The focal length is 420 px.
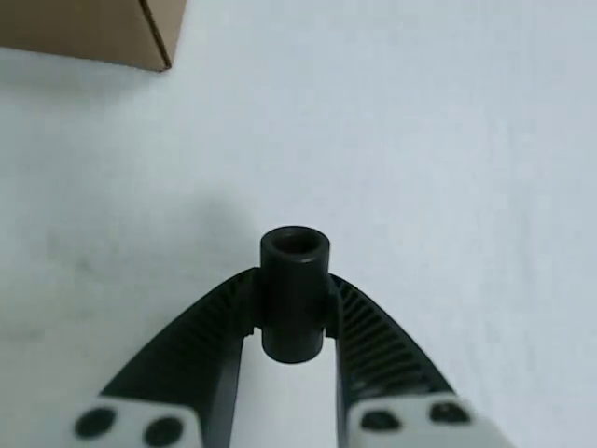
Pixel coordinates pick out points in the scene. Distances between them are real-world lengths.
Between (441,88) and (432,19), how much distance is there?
0.126 feet

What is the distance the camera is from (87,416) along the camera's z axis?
7.3 centimetres

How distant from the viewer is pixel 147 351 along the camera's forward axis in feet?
0.307

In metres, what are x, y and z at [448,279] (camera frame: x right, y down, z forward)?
(0.058, 0.023, 0.175)

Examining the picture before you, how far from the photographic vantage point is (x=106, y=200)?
0.172 m

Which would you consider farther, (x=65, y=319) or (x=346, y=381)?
(x=65, y=319)

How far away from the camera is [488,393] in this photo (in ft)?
0.537

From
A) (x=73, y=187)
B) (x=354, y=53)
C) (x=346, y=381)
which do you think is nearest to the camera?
(x=346, y=381)

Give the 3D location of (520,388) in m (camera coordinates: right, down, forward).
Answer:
(0.083, 0.064, 0.165)

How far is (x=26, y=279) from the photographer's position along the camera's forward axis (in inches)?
6.37

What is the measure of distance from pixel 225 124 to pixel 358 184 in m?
0.064

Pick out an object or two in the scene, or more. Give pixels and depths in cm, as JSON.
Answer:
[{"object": "box", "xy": [94, 28], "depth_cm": 16.9}, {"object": "black sleeve", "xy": [294, 293], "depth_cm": 11.9}]

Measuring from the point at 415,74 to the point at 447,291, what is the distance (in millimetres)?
102

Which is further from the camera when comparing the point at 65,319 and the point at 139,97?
the point at 139,97

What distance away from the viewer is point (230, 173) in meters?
0.179

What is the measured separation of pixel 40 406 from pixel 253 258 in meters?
0.093

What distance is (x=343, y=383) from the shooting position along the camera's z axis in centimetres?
8.6

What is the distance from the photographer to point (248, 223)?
17.4 cm
